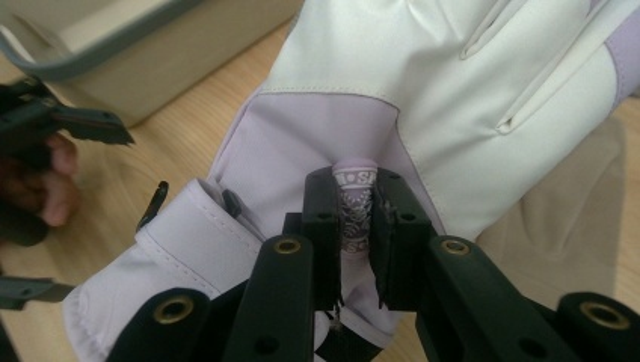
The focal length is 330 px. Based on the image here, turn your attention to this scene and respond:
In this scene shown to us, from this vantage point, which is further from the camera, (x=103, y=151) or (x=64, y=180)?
(x=103, y=151)

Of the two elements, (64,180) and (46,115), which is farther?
(64,180)

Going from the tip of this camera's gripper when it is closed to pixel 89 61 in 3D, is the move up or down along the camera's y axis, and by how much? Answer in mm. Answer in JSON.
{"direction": "up", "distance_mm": 91}

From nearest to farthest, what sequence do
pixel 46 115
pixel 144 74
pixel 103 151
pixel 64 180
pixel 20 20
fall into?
pixel 46 115, pixel 64 180, pixel 144 74, pixel 103 151, pixel 20 20

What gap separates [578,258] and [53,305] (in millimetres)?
381

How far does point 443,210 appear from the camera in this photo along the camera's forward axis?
4.99 inches

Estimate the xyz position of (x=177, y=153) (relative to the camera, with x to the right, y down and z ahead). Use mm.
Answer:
(-125, -24, 289)

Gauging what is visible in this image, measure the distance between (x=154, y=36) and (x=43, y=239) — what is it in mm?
175

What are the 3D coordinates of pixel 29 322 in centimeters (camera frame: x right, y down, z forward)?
(-20.6, 10.1, 23.2)

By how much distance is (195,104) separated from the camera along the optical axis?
312 millimetres

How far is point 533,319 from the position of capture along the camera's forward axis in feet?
0.16

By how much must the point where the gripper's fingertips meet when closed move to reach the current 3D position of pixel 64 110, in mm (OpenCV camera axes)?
(-164, -49, 85)

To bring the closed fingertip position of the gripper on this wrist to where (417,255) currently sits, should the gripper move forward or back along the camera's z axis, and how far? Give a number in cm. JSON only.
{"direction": "back", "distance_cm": 3.5}

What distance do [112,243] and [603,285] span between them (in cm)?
36.0

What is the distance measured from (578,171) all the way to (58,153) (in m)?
0.38

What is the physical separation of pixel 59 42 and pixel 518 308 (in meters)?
0.47

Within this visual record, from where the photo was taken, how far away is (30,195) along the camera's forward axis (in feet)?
0.73

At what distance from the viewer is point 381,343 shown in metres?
0.12

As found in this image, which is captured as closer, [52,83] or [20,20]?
[52,83]

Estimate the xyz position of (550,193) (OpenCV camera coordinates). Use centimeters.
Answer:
(18.2, 1.0, 25.7)

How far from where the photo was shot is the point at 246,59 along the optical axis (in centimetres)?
33.4

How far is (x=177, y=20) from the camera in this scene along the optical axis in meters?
0.26

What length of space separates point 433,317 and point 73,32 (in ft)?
1.51

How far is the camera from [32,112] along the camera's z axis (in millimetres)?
190

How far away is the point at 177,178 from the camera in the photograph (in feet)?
0.91

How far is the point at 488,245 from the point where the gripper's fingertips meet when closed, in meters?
0.18

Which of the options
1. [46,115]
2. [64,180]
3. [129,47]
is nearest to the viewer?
[46,115]
